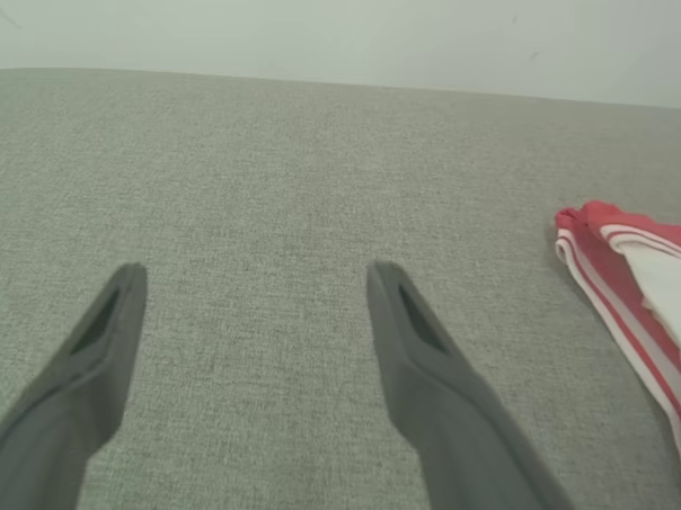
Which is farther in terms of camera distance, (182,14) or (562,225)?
(182,14)

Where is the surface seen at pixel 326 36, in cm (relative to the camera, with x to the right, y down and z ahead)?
(-1.6, -23.7, 60.3)

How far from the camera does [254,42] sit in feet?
1.965

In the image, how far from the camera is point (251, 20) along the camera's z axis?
0.586 meters

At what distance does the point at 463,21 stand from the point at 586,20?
12.7cm

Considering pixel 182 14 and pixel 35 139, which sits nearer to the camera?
pixel 35 139

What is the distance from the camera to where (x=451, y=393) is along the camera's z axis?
8.2cm

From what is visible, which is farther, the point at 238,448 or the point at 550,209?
the point at 550,209

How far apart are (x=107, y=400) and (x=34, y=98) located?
15.50 inches

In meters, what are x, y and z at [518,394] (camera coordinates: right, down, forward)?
(0.066, 0.053, 0.216)

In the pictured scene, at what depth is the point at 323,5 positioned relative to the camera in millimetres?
585

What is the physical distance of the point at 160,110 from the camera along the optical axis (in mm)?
379

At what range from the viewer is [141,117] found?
366 mm

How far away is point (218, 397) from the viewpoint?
198 mm

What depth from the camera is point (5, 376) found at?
0.190 metres

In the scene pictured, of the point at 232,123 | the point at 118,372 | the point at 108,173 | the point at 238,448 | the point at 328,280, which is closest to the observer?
the point at 118,372

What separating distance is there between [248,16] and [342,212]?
0.391 meters

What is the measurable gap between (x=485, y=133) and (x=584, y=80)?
33.8 cm

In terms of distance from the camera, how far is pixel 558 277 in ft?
0.873

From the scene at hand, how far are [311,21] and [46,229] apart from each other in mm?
429

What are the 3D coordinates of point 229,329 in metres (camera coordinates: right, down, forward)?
(-0.045, 0.031, 0.221)

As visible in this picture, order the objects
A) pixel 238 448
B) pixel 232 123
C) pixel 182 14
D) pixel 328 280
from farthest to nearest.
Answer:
pixel 182 14
pixel 232 123
pixel 328 280
pixel 238 448

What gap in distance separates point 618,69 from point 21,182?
0.622m
